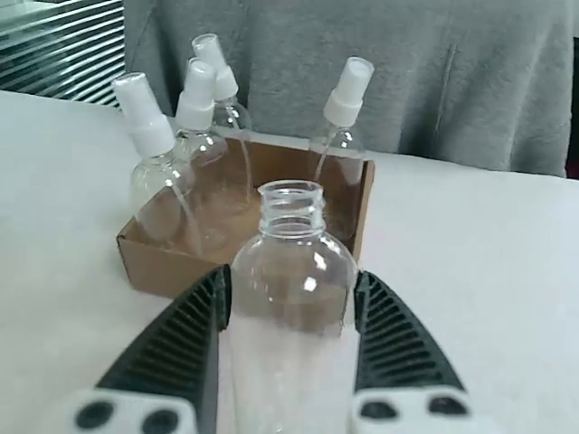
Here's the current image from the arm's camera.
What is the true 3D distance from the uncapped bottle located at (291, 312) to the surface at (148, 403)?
The segment joining the uncapped bottle located at (291, 312) and the surface at (148, 403) has a length of 6.2 centimetres.
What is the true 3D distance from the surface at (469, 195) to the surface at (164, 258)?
The segment joining the surface at (469, 195) and the surface at (164, 258) has a length of 31.1 centimetres.
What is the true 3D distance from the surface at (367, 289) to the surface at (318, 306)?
The segment joining the surface at (367, 289) and the surface at (318, 306) has a length of 1.7 centimetres.
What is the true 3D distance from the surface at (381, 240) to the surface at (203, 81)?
The segment joining the surface at (381, 240) and the surface at (203, 81) has a length of 19.9 centimetres.
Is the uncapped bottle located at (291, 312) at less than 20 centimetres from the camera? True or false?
true
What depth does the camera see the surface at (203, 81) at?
The distance between the lens and the surface at (203, 81) is 25.0 centimetres.
